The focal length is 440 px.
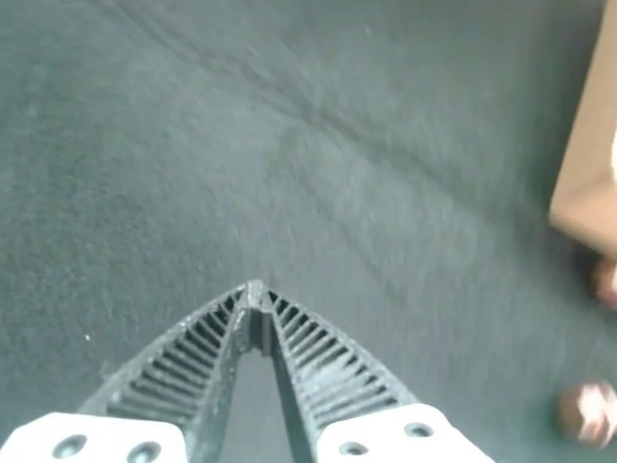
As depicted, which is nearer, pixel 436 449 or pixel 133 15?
pixel 436 449

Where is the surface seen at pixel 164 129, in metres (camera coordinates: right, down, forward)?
(-0.060, -0.042, 0.183)

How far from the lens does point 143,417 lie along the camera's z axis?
0.081 meters

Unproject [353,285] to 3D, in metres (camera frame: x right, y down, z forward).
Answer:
(0.017, 0.021, 0.169)

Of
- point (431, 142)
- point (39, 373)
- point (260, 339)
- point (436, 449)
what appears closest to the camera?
point (436, 449)

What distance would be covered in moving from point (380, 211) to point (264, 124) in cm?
6.2

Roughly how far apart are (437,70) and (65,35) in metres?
0.169

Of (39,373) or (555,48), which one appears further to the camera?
(555,48)

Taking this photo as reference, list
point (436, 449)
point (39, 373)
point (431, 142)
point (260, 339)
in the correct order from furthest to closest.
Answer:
point (431, 142), point (39, 373), point (260, 339), point (436, 449)

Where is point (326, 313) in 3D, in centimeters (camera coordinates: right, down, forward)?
(0.7, 3.1, 16.3)

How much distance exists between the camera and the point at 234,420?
145 millimetres

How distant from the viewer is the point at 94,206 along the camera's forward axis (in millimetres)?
169

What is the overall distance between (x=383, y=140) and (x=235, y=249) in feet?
0.265

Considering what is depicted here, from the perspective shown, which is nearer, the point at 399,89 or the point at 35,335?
the point at 35,335

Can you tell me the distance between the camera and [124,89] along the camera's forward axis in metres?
0.188

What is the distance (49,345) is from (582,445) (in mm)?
190

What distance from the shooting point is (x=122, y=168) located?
0.575 ft

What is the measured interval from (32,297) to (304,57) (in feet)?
0.487

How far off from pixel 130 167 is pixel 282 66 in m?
0.081

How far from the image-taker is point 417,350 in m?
0.163

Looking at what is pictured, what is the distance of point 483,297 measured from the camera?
0.173m

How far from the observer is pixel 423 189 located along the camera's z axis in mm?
187

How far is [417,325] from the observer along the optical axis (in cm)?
16.6
